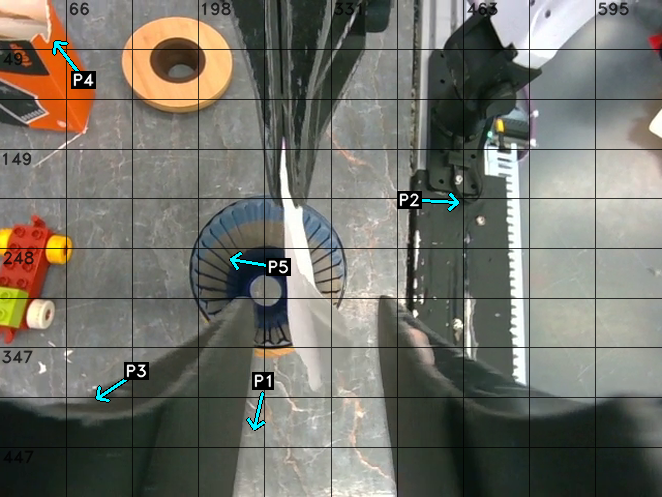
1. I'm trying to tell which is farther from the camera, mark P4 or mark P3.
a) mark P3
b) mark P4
b) mark P4
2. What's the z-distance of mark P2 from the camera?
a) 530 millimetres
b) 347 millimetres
a) 530 millimetres
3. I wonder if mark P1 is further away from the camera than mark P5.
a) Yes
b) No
a) Yes
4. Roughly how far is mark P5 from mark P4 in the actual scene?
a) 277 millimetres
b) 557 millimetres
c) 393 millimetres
a) 277 millimetres
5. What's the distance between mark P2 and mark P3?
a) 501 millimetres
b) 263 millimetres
a) 501 millimetres
